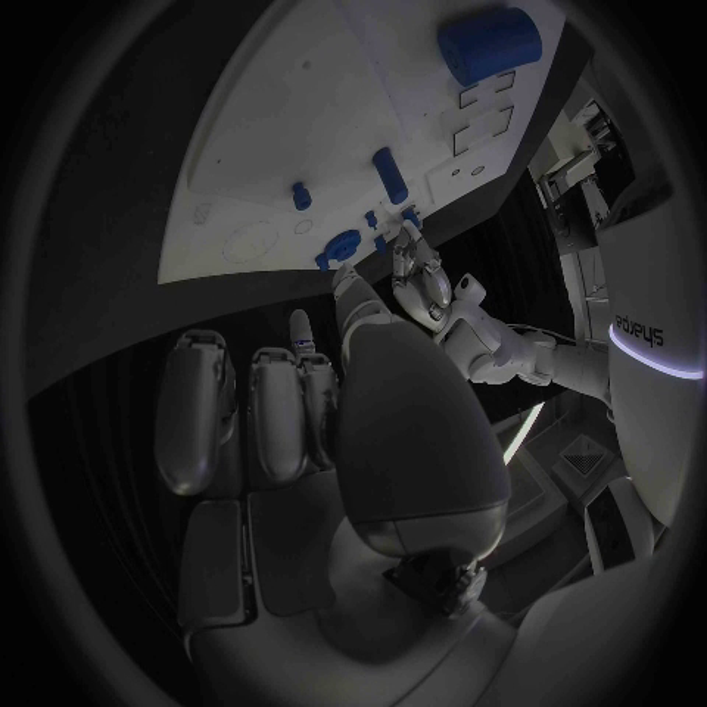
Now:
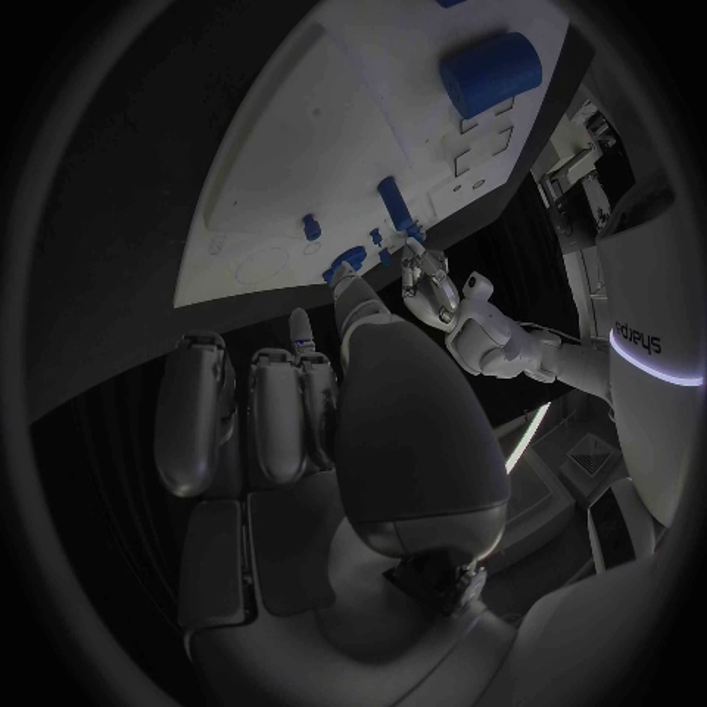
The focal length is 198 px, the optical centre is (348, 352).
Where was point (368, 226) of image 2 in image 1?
[364, 207]
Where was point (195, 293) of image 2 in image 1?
[180, 269]
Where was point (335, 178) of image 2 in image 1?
[327, 143]
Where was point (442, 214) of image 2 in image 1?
[440, 201]
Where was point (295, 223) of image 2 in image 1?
[284, 190]
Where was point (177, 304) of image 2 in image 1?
[161, 280]
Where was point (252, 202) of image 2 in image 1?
[238, 162]
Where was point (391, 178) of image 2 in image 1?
[387, 150]
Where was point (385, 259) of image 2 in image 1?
[380, 247]
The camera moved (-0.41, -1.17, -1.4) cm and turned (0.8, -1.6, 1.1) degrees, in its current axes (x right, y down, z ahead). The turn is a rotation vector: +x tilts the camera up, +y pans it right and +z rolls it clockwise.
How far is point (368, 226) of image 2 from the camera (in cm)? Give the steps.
Same point in image 1: (364, 207)
Lens distortion: too large to triangulate
Depth ≈ 24.3 cm
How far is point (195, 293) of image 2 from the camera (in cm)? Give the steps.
Same point in image 1: (180, 269)
Lens distortion: too large to triangulate
Depth ≈ 16.5 cm
